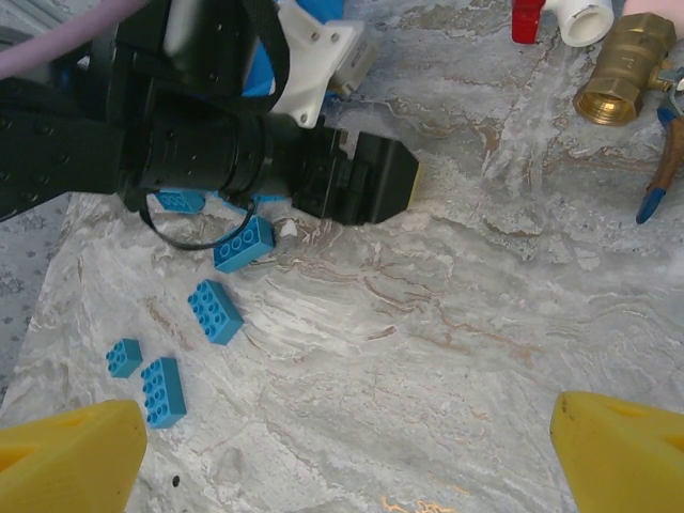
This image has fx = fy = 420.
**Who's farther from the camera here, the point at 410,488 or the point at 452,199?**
The point at 452,199.

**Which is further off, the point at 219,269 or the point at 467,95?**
The point at 219,269.

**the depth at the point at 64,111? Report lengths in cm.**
Approx. 17.7 centimetres.

